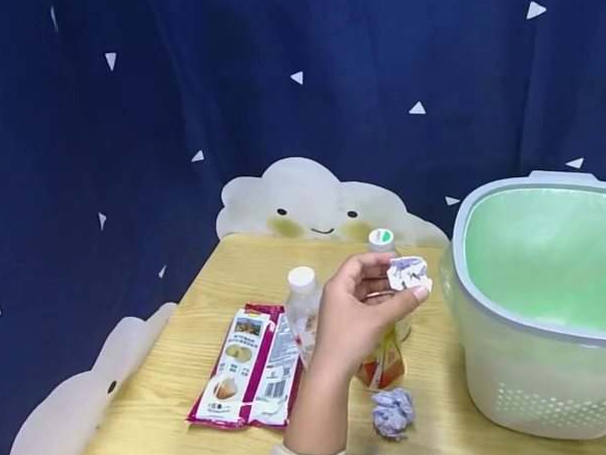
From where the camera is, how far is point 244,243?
3.127 ft

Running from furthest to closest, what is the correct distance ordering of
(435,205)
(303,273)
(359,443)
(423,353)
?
1. (435,205)
2. (423,353)
3. (359,443)
4. (303,273)

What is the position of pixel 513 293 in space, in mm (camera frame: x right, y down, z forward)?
(273, 96, 607)

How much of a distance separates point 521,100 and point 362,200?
1.059 feet

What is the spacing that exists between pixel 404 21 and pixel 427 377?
53.2 cm

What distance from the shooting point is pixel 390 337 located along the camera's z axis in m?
0.609

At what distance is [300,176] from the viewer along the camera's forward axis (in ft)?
2.686

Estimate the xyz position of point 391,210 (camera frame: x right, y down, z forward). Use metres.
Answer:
(0.153, -0.031, 0.815)

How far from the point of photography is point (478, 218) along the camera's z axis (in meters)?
0.578

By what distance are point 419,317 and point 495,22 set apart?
0.495 metres

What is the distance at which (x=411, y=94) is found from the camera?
25.01 inches

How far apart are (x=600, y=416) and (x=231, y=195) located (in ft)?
2.218

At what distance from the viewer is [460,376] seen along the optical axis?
667mm

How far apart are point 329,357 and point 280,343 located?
37.0 cm

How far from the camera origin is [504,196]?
55.9 cm

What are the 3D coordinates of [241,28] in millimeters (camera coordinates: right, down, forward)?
(-82, -294, 630)

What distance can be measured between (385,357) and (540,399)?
191mm

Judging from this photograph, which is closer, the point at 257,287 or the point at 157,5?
the point at 157,5

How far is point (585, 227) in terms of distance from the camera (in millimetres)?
542

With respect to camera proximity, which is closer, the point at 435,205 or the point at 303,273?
the point at 303,273

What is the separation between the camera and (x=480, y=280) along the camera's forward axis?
61.6 cm

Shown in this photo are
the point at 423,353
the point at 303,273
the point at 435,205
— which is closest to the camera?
the point at 303,273
